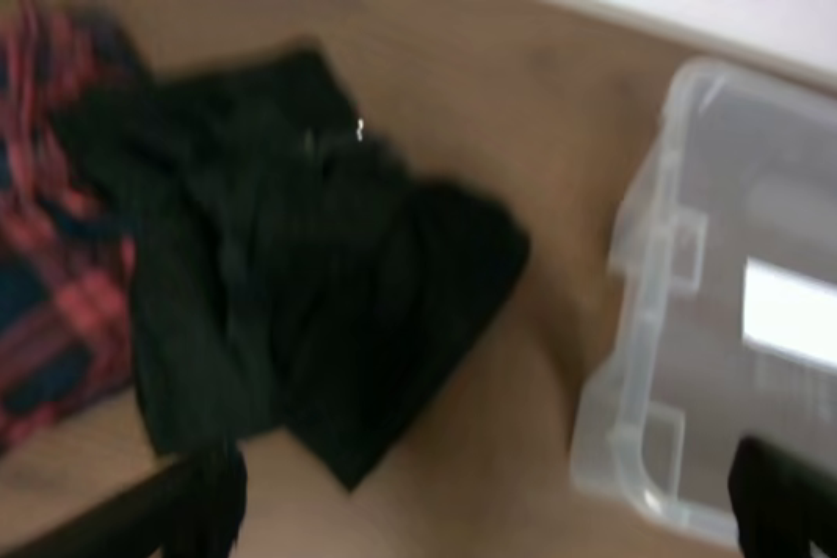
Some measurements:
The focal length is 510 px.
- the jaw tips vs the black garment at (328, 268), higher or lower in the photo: Lower
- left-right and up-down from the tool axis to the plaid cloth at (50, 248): Left by 0.264 meters; down by 0.046 meters
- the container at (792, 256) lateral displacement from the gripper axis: Right by 0.265 meters
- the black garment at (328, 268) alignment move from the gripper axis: Left by 0.089 meters; down by 0.054 meters
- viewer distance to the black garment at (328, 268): 0.305 meters
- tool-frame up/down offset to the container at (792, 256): Down by 0.095 meters
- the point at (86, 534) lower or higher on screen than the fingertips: Lower
